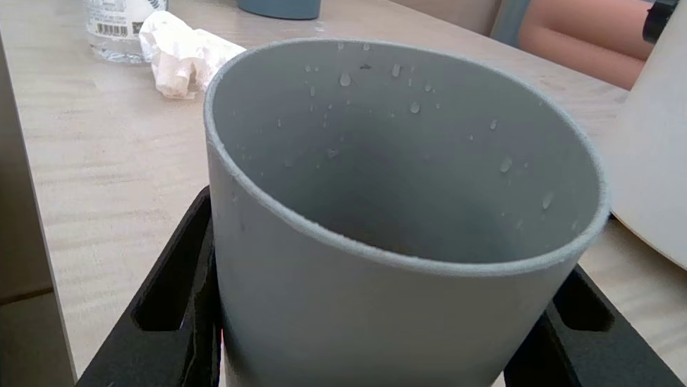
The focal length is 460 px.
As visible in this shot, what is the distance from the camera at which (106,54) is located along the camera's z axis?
0.41m

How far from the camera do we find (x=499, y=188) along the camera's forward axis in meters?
0.10

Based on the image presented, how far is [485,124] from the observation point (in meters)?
0.10

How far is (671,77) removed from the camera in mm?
259

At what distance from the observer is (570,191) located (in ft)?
0.27

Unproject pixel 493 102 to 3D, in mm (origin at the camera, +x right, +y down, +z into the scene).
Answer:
(31, -19, 100)

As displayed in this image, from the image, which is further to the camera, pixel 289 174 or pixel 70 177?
pixel 70 177

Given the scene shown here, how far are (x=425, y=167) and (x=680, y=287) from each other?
21.6 centimetres

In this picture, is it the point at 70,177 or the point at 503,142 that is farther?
the point at 70,177

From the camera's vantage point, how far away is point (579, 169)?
0.268 feet

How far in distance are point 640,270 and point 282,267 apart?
0.856 ft

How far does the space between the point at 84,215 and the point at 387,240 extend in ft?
0.55

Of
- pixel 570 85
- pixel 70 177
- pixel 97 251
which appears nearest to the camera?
pixel 97 251

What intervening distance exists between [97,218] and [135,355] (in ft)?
0.58

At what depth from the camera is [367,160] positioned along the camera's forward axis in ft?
0.39

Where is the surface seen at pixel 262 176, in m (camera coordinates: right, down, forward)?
(-0.019, -0.004, 0.105)

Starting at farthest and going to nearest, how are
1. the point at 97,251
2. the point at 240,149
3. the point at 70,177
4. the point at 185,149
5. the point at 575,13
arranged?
the point at 575,13 → the point at 185,149 → the point at 70,177 → the point at 97,251 → the point at 240,149

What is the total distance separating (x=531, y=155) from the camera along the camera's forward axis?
0.09 meters

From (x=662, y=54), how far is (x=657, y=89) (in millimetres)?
20

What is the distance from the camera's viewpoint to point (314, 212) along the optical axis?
122 millimetres

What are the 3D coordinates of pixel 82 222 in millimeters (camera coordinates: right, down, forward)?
(-127, 14, 213)

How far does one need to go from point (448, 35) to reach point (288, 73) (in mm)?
711

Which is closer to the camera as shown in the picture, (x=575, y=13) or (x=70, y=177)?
(x=70, y=177)
